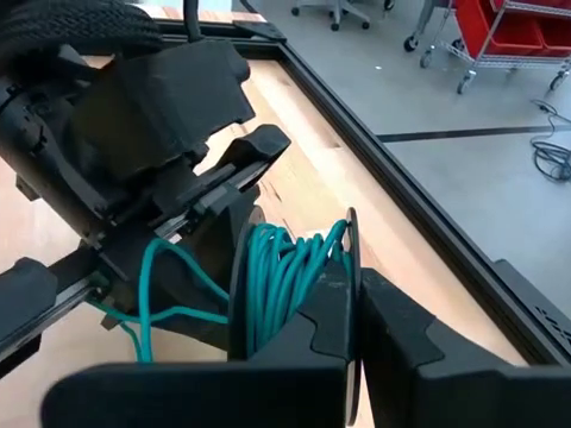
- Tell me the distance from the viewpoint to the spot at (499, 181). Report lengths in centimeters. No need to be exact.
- Around 187 centimeters.
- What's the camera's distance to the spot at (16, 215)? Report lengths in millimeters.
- It's about 266 millimeters away.
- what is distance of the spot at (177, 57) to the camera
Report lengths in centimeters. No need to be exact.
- I'd estimate 14 centimeters.
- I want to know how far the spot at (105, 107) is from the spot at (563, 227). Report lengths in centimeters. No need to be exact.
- Roughly 205 centimeters in a straight line.
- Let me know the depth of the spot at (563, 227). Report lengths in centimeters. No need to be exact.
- Close to 167 centimeters.
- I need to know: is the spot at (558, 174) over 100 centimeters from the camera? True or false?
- True
